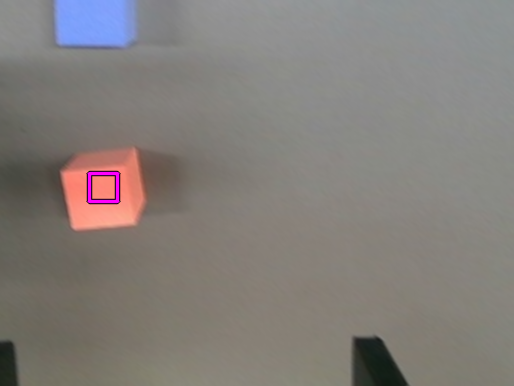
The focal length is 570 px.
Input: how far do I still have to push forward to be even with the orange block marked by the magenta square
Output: 38.8cm
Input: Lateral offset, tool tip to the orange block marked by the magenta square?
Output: left: 10.1cm
